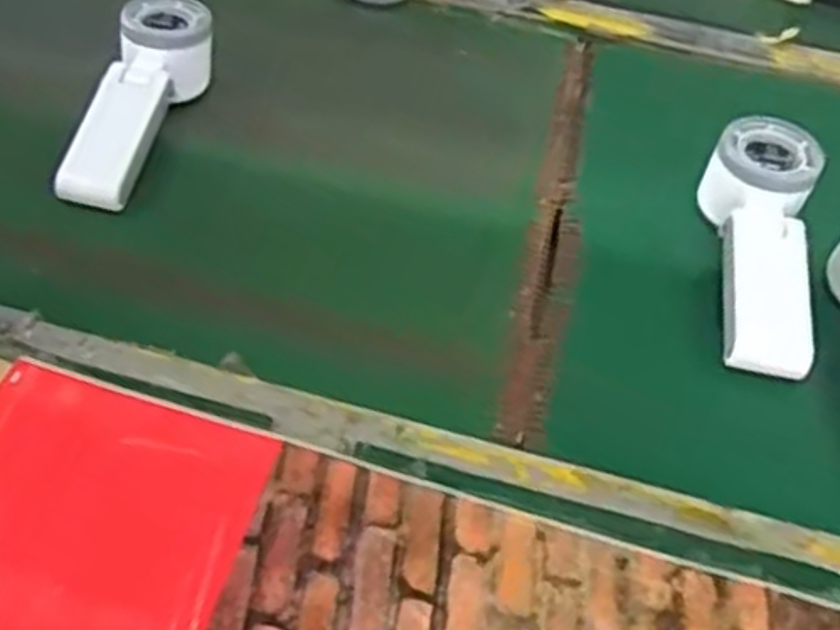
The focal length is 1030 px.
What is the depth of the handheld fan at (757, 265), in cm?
59.5
